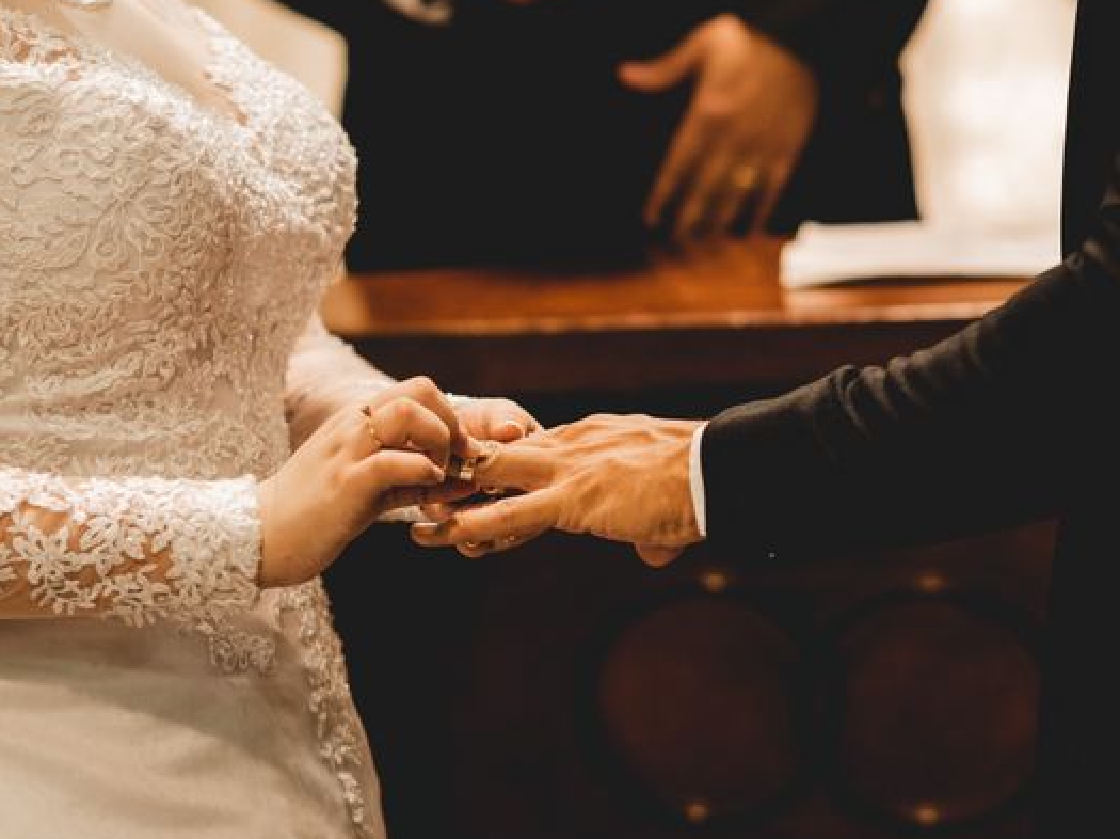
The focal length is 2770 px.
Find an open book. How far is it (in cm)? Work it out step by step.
Location: (909, 252)
Opposite edges: (781, 257), (1057, 250)
Size in pixels = √((1057 − 781)² + (257 − 250)²) = 276 px
Real size ≈ 25.0 cm
Distance from the camera = focal length × real size ÷ size in pixels = 2770 × 25.0 ÷ 276 = 250.9 cm
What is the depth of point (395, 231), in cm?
304.8
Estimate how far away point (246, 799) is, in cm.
175.7
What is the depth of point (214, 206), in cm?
172.8
